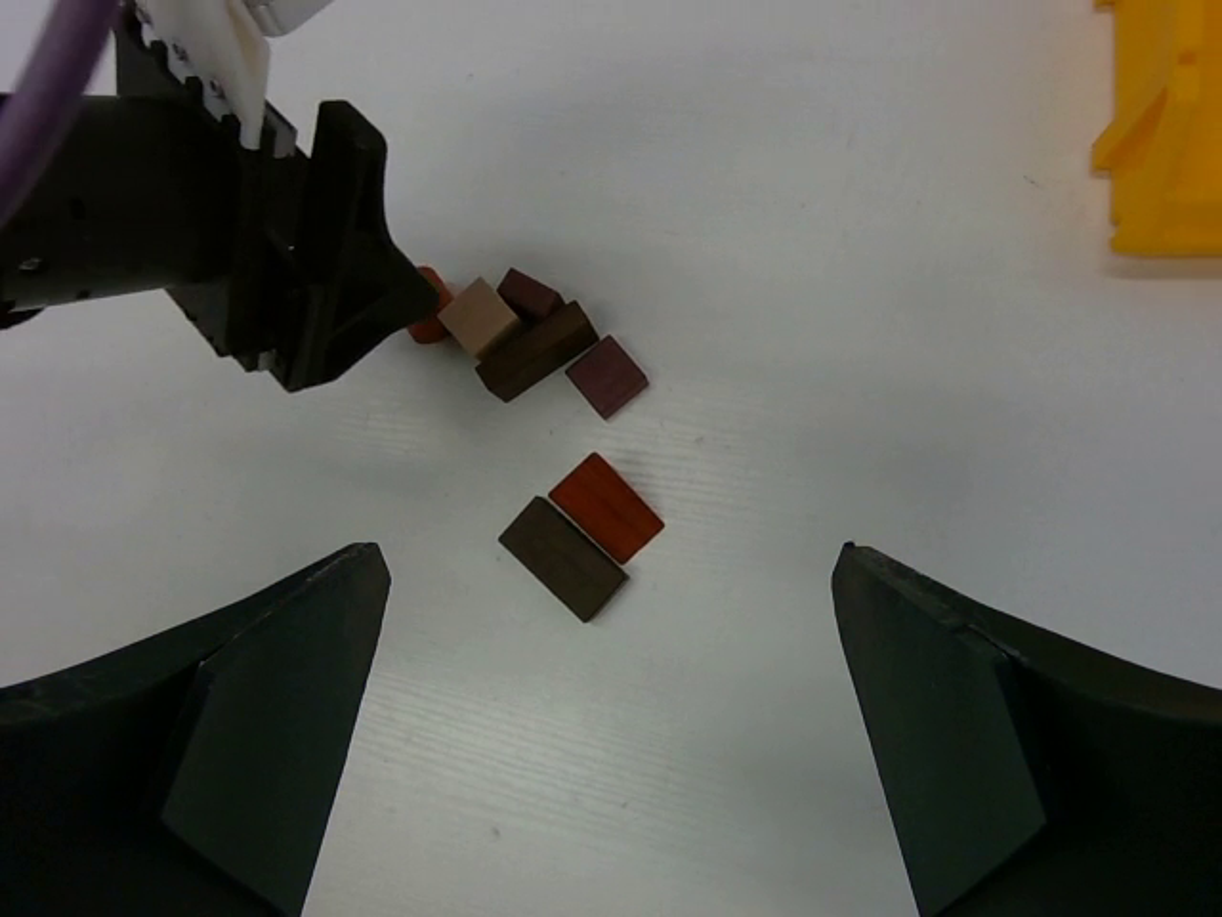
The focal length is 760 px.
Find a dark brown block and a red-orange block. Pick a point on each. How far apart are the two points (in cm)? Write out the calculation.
Dark brown block: at (548, 545), depth ~ 35.9 cm
Red-orange block: at (596, 497), depth ~ 34.7 cm
Difference across the image ~ 3.3 cm
Depth difference = 35.9 - 34.7 = 1.2 cm
Straight-line distance = sqrt(difference across the image**2 + depth difference**2) = sqrt(3.3**2 + 1.2**2) = 3.5 cm
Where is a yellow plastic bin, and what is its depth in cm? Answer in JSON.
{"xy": [1159, 151], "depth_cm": 30.1}
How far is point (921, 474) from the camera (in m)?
0.349
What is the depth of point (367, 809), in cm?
36.7
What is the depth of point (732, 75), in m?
0.395
